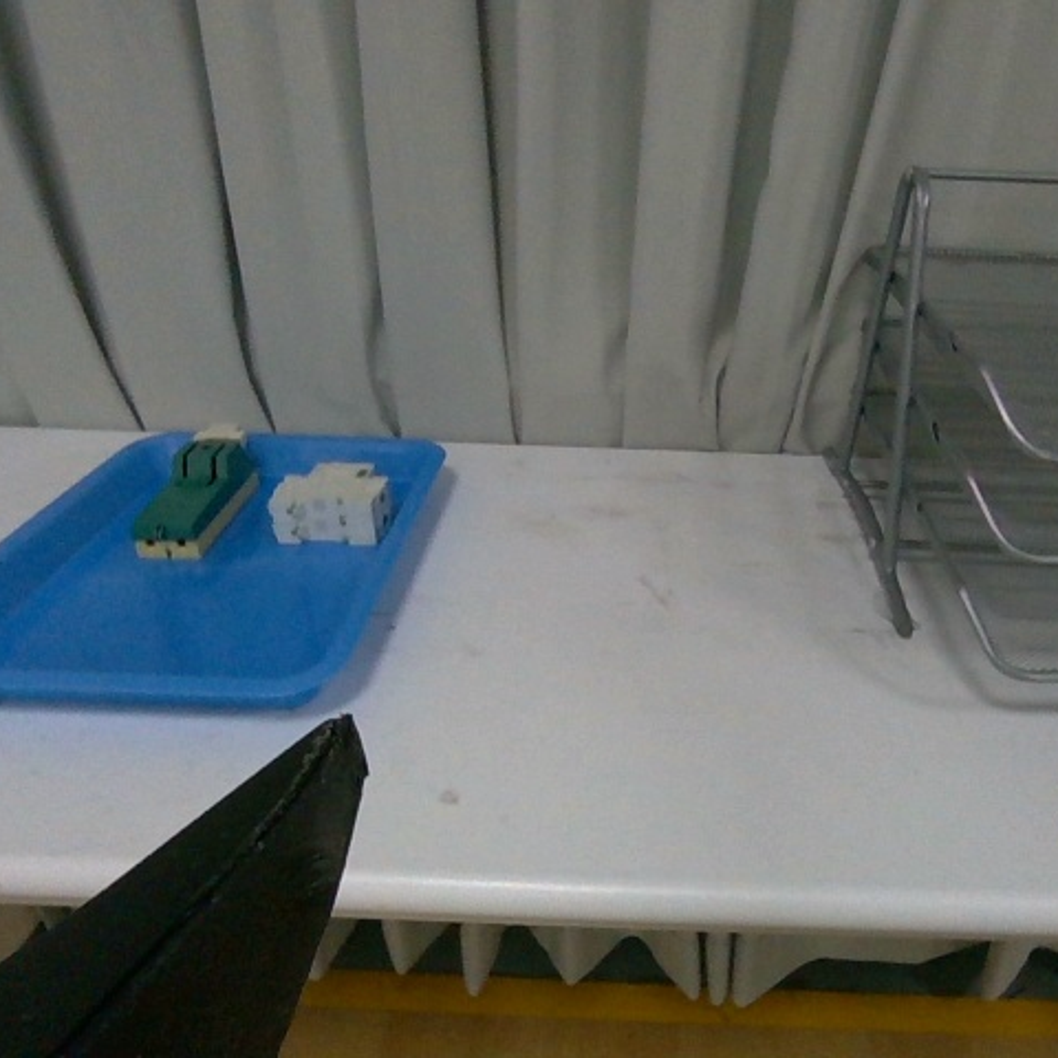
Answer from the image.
For the white blocky component at (342, 501), the width is 8.4 centimetres.
The distance from the camera to the white blocky component at (342, 501) comes out to 62.7 centimetres.
